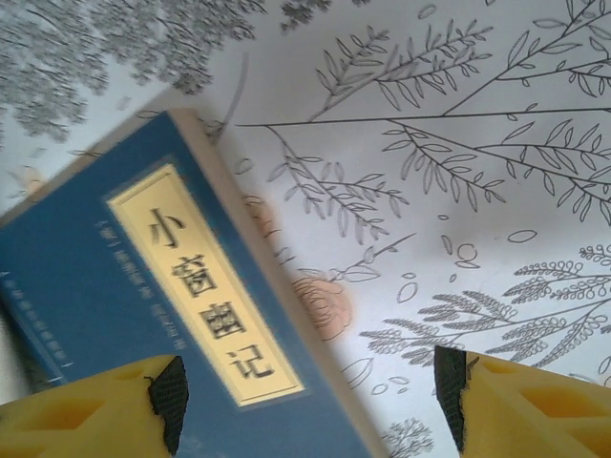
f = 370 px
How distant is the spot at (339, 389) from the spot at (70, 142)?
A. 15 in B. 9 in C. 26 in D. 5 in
D.

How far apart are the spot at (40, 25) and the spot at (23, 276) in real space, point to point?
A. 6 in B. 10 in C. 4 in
C.

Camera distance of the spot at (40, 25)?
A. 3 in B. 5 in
B.

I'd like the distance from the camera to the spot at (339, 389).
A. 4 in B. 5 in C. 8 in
B.

